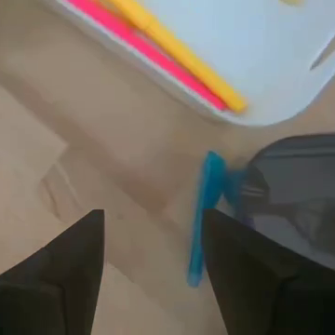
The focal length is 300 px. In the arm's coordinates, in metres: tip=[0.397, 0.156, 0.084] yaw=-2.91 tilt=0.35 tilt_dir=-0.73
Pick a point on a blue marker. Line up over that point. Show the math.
Blue marker: at (210, 183)
Going straight down, the gripper lands at: (171, 187)
Gap right in the image ≈ 0.025 m
Gap up in the image ≈ 0.004 m
Image right, in the arm's axes = (cos(yaw), sin(yaw)) = (cos(-2.91), sin(-2.91)) = (-0.973, -0.230)
Image up, in the arm's axes = (-sin(yaw), cos(yaw)) = (0.230, -0.973)
Move = gap right × image right + gap up × image up = 0.025 × (-0.973, -0.230) + 0.004 × (0.230, -0.973) = (-0.023, -0.010) m
New position = tip + move = (0.397, 0.156) + (-0.023, -0.010) = (0.374, 0.146) m
Distance to move = √((-0.023)² + (-0.010)²) = 0.025 m
Lined up already (within 0.02 m)? 0.025 ≥ 0.02, so no
